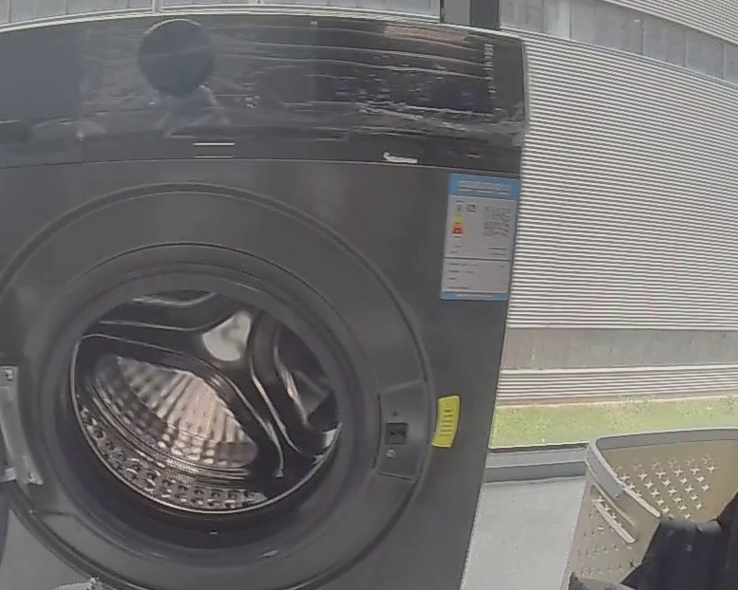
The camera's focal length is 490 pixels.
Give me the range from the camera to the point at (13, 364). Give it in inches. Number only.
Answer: 15.5
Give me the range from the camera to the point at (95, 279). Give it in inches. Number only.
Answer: 15.4
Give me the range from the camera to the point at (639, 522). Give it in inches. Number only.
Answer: 21.7
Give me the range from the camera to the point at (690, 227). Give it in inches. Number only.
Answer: 47.5
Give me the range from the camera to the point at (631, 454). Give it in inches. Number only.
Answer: 29.0
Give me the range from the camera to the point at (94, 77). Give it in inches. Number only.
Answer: 13.6
